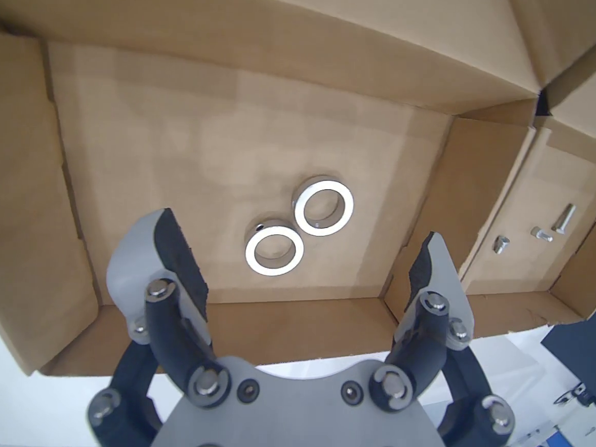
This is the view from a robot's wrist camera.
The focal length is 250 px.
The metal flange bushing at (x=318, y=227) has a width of 5 cm.
